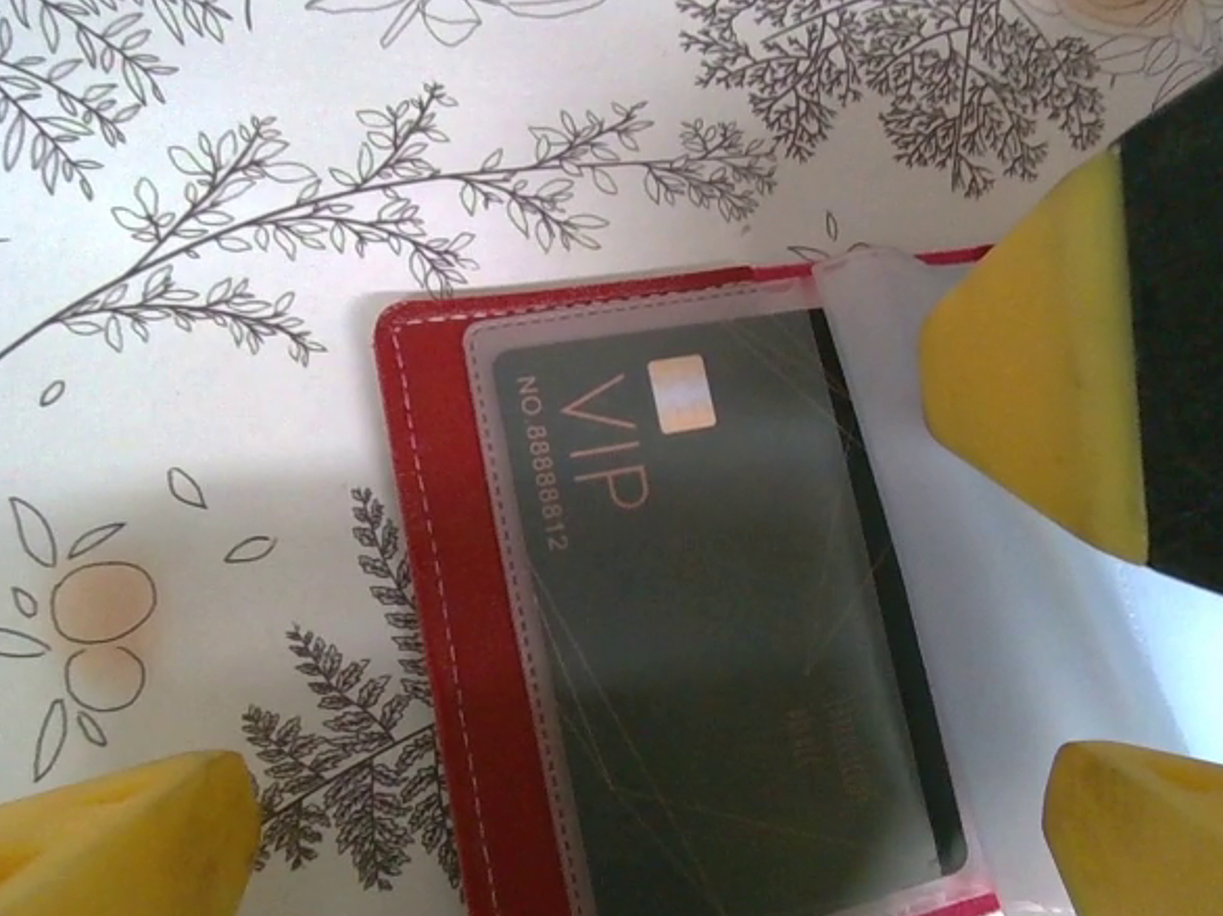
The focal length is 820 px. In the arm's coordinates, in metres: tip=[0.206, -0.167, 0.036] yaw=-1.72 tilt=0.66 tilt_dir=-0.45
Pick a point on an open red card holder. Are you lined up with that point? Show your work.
Open red card holder: at (472, 647)
Where the gripper would land if it went straight down: (628, 760)
Offset right in the image ≈ -0.020 m
Offset up in the image ≈ 0.015 m
Image right, in the arm's axes = (cos(yaw), sin(yaw)) = (cos(-1.72), sin(-1.72)) = (-0.149, -0.989)
Image up, in the arm's axes = (-sin(yaw), cos(yaw)) = (0.989, -0.149)
Move = offset right × image right + offset up × image up = -0.020 × (-0.149, -0.989) + 0.015 × (0.989, -0.149) = (0.018, 0.018) m
Goal = tip + move = (0.206, -0.167) + (0.018, 0.018) = (0.224, -0.149) m
Distance to move = √(0.018² + 0.018²) = 0.025 m
Lined up (within 0.02 m)? 0.025 ≥ 0.02, so no
